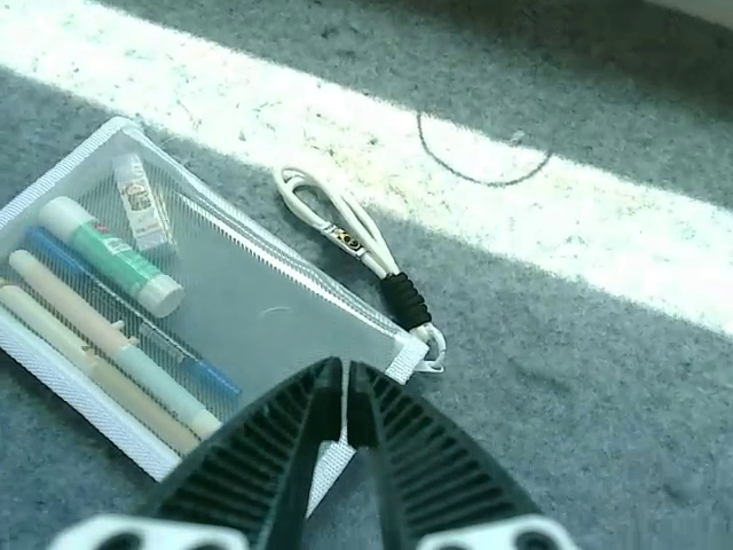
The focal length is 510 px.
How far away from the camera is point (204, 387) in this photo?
25.5 cm

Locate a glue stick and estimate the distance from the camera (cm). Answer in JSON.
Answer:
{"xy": [109, 256], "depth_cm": 27.4}

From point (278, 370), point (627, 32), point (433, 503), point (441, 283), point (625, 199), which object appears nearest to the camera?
point (433, 503)

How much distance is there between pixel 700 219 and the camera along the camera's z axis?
32.5cm

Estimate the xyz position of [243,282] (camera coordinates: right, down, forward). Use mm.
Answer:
(-74, 4, 277)

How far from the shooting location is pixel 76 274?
0.27 metres

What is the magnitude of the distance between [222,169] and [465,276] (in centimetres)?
15.4

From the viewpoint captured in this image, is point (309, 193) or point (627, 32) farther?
point (627, 32)

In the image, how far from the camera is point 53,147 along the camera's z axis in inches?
11.61

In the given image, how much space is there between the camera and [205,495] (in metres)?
0.08

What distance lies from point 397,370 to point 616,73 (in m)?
0.27

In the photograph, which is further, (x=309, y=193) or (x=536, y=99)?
(x=536, y=99)

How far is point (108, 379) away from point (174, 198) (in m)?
0.10

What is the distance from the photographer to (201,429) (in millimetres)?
245

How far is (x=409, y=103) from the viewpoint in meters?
0.34

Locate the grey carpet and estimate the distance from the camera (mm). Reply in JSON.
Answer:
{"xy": [596, 379], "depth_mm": 277}

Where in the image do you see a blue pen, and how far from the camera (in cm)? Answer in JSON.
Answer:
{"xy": [132, 315], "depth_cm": 26.4}

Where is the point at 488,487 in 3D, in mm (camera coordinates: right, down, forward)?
(18, 35, 86)

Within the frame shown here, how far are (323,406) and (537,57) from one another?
1.086ft

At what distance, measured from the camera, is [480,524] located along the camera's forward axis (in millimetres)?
79
